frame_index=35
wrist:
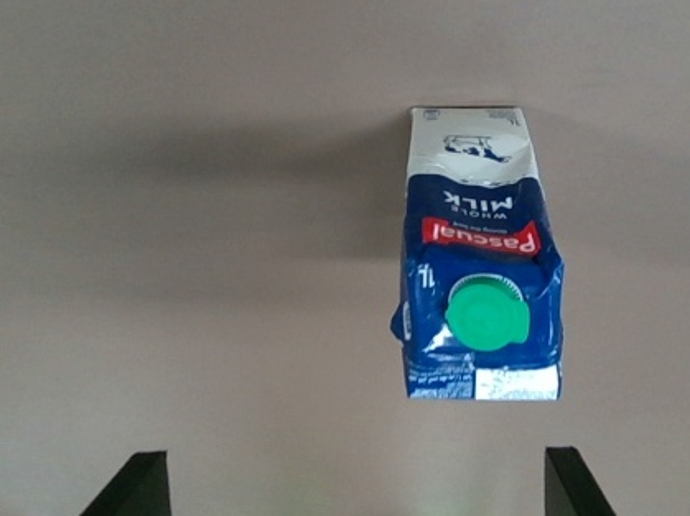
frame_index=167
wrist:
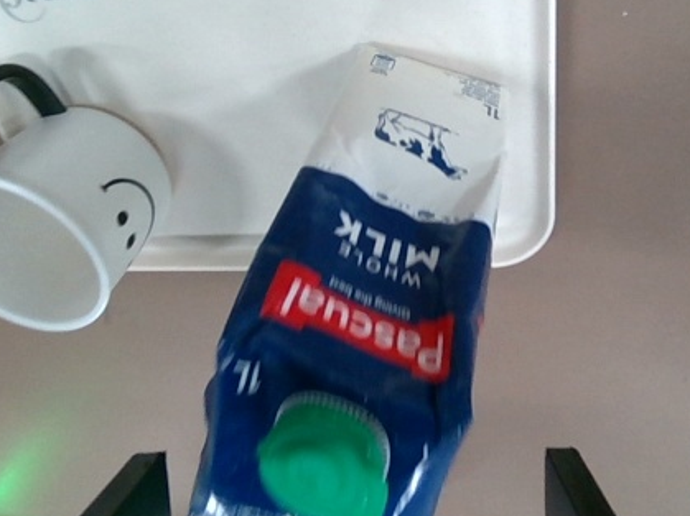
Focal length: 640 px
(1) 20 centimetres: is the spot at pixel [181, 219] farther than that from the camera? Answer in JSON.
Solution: {"value": true}
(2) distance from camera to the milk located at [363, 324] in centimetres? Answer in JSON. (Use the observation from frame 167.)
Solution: {"value_cm": 18.5}
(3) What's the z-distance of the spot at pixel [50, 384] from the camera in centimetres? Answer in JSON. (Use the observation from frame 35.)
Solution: {"value_cm": 58.8}
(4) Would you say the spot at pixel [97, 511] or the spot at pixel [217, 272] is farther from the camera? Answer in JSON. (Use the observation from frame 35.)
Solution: {"value": "spot at pixel [217, 272]"}
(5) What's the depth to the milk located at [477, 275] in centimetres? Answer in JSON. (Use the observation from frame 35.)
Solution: {"value_cm": 26.8}
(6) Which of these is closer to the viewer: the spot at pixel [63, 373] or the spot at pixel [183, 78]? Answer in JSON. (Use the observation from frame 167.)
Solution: {"value": "spot at pixel [183, 78]"}
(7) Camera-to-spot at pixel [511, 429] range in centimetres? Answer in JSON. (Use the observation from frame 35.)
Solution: {"value_cm": 56.5}
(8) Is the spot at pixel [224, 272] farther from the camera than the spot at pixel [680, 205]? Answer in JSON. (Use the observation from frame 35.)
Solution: {"value": true}
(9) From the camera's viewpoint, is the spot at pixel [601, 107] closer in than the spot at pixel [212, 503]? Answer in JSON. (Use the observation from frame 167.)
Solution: {"value": false}
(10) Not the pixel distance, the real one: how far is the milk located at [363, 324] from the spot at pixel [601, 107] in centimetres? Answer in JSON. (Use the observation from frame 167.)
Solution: {"value_cm": 19.0}
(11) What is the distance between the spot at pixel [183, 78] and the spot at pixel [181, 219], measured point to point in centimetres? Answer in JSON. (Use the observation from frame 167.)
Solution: {"value_cm": 9.7}
